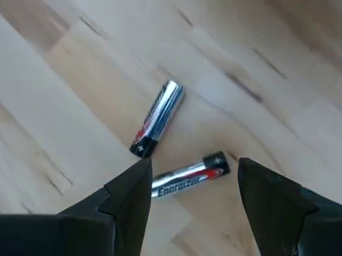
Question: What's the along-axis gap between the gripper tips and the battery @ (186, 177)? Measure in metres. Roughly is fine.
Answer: 0.02 metres

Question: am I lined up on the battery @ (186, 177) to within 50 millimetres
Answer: yes

